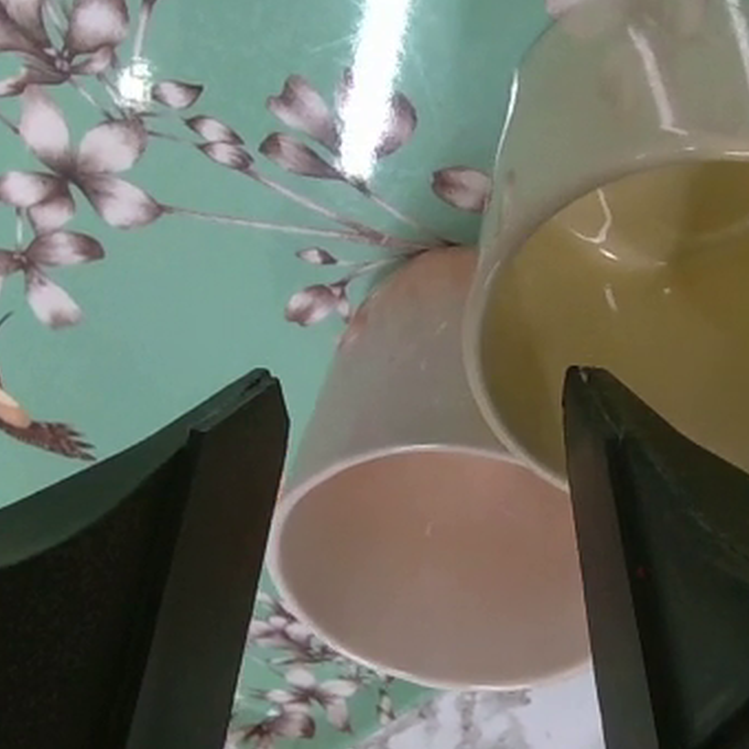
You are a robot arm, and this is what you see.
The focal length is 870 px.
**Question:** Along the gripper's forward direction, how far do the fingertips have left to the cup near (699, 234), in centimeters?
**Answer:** To be level with the cup near (699, 234), the gripper must still advance 7.2 cm.

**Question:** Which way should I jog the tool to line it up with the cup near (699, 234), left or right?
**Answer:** To center on the cup near (699, 234), the arm must translate right.

